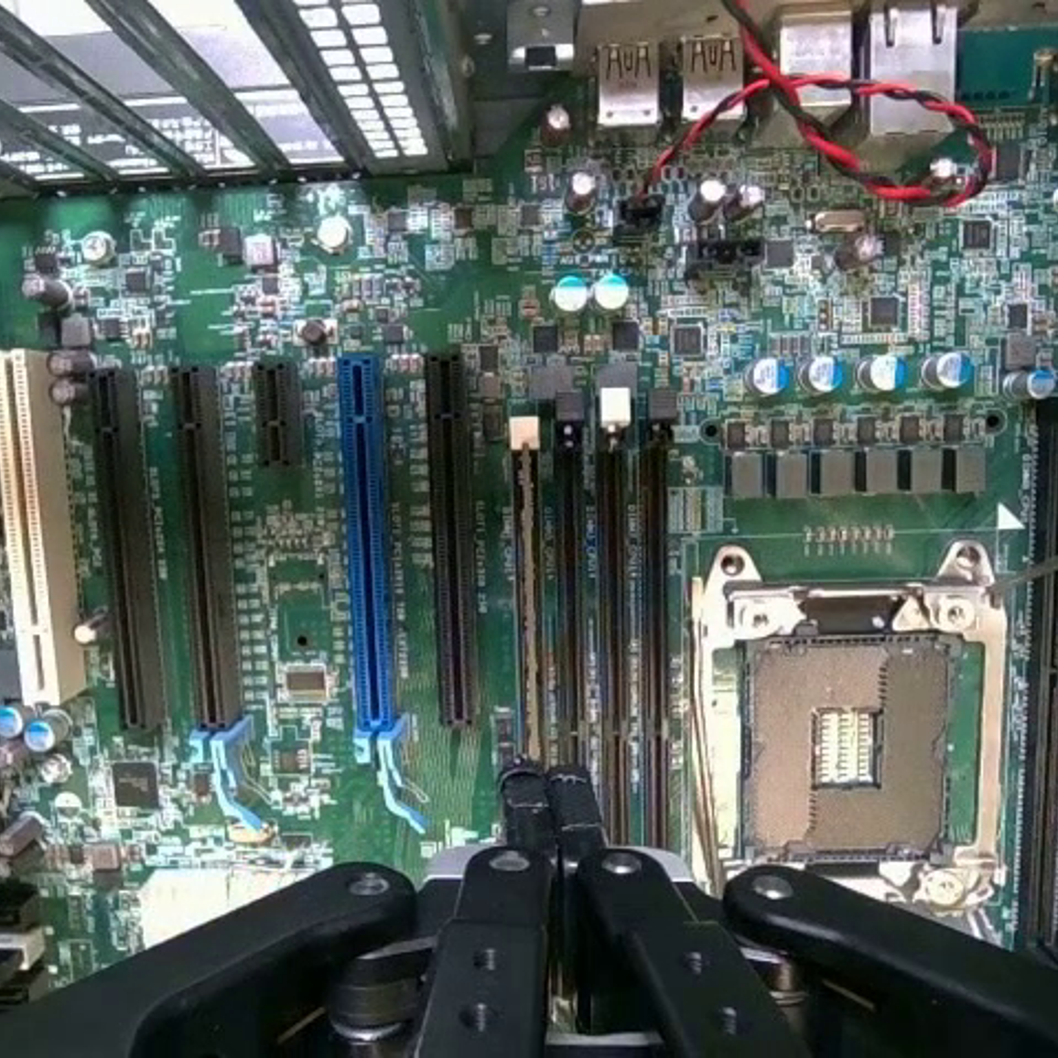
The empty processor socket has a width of 0.047 m.
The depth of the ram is 0.213 m.
